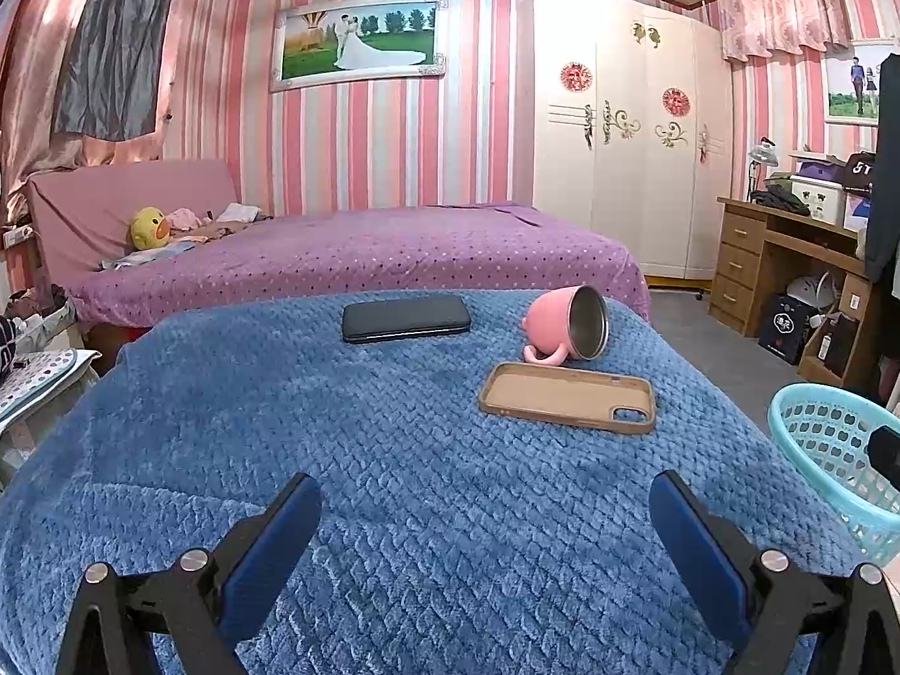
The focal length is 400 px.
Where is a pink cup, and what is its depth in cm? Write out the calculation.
Location: (567, 321)
Opposite edges: (559, 289), (568, 356)
Apparent size = √((568 - 559)² + (356 - 289)²) = 68 px
Actual size ≈ 6.8 cm
Depth = focal length × actual size / apparent size = 400 × 6.8 / 68 = 40.0 cm
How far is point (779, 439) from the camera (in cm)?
28.2
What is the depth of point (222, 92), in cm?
212.5
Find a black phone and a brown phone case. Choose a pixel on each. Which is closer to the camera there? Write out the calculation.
Black phone: at (437, 312), depth ≈ 48.7 cm
Brown phone case: at (532, 392), depth ≈ 35.4 cm
Compare the depths: 35.4 < 48.7
Answer: brown phone case
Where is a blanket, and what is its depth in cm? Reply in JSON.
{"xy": [484, 618], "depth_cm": 16.5}
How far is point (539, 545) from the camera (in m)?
0.207
